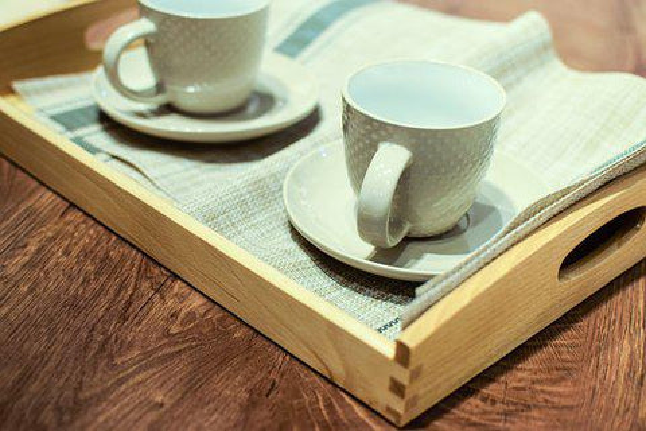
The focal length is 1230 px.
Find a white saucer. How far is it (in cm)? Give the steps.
Pixel: (412, 257)
Edges: (288, 214), (533, 201)
Span in pixels = √((533 − 288)² + (214 − 201)²) = 245 px
Real span ≈ 13.8 cm
Depth = focal length × real span / span in pixels = 1230 × 13.8 / 245 = 69.3 cm
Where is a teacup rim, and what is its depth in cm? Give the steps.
Pixel: (424, 127)
Edges: (342, 90), (506, 101)
Span in pixels = √((506 − 342)² + (101 − 90)²) = 164 px
Real span ≈ 8.6 cm
Depth = focal length × real span / span in pixels = 1230 × 8.6 / 164 = 64.5 cm
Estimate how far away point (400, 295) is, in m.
0.654
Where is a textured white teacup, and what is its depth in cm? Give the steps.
Pixel: (417, 144)
Edges: (385, 247), (443, 63)
Span in pixels = √((443 − 385)² + (247 − 63)²) = 193 px
Real span ≈ 10.0 cm
Depth = focal length × real span / span in pixels = 1230 × 10.0 / 193 = 63.7 cm
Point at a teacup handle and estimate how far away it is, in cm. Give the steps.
Pixel: (382, 197)
Edges: (376, 245), (389, 143)
Span in pixels = √((389 − 376)² + (245 − 143)²) = 103 px
Real span ≈ 5.1 cm
Depth = focal length × real span / span in pixels = 1230 × 5.1 / 103 = 60.9 cm
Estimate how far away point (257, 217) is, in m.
0.710
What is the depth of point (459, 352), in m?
0.592
